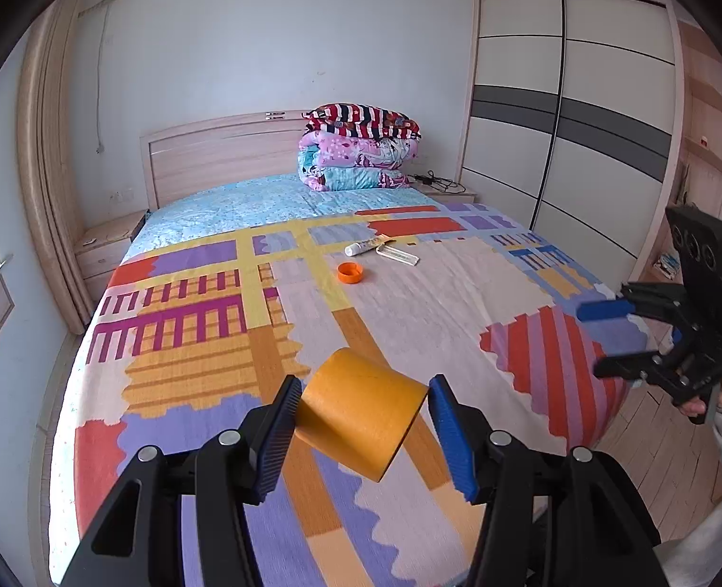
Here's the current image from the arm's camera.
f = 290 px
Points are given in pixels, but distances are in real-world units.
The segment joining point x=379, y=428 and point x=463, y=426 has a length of 30 mm.
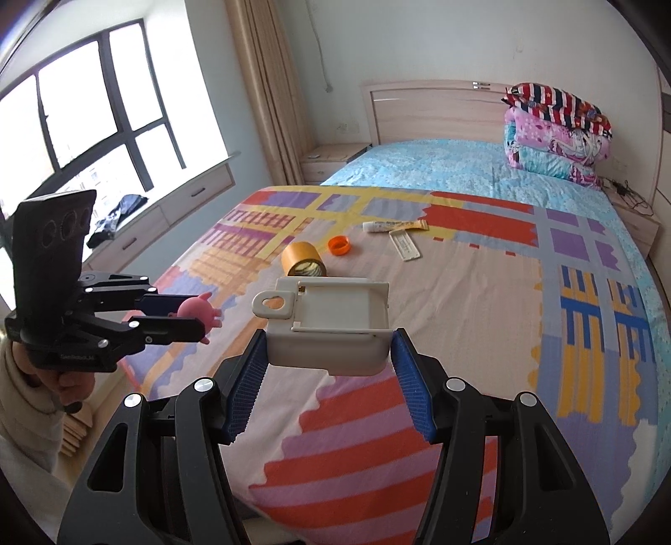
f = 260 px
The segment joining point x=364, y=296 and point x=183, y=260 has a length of 449 mm.
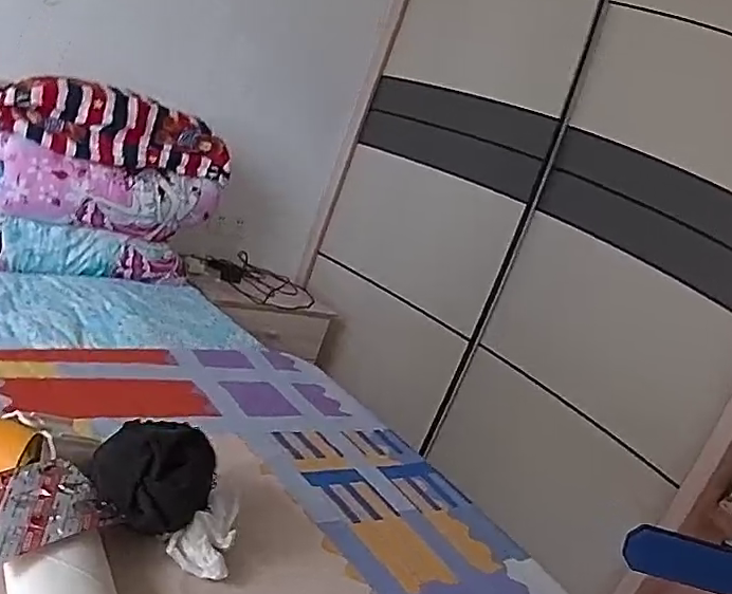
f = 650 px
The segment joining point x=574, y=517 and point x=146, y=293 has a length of 1367 mm.
